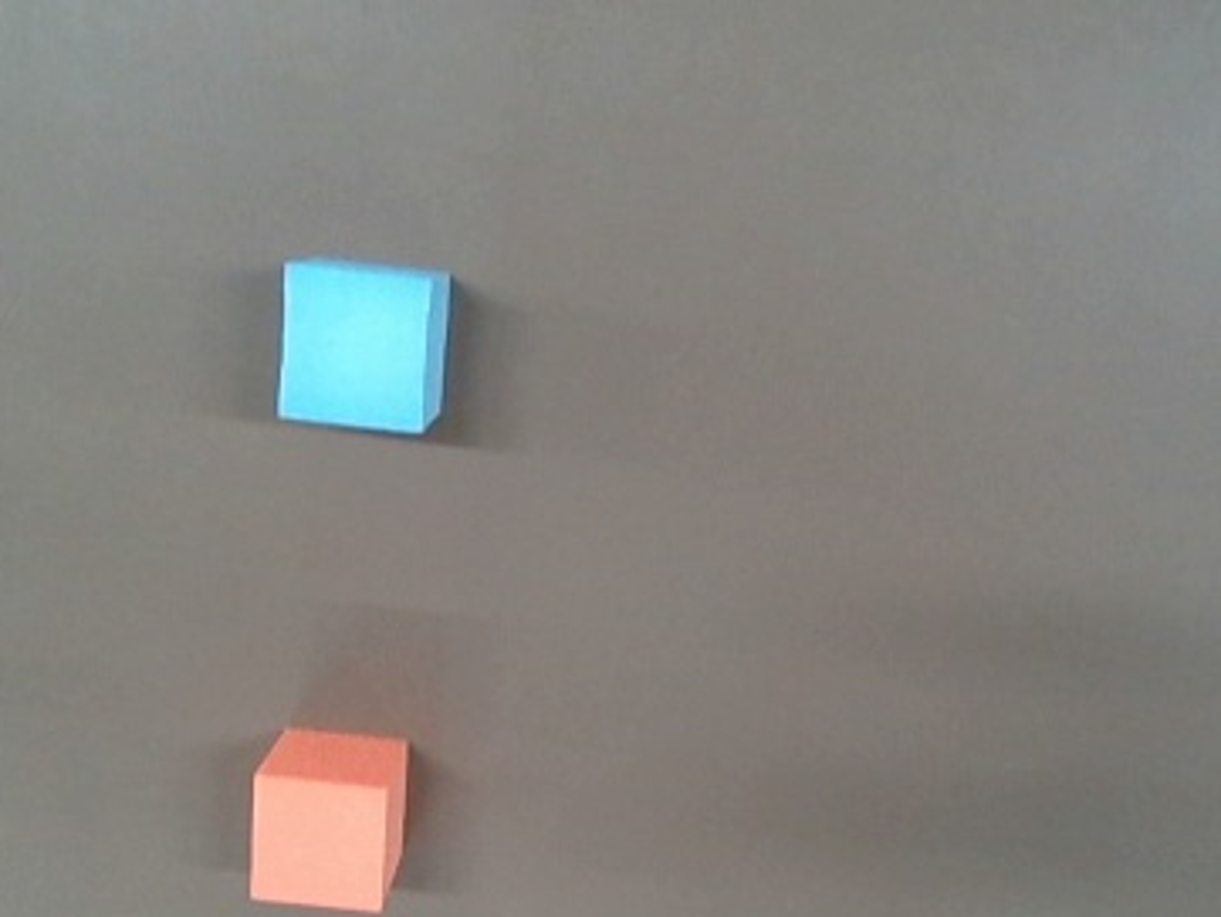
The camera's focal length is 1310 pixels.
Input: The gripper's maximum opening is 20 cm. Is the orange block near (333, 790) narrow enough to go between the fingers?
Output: yes
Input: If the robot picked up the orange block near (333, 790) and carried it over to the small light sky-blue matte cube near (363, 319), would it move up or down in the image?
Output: up
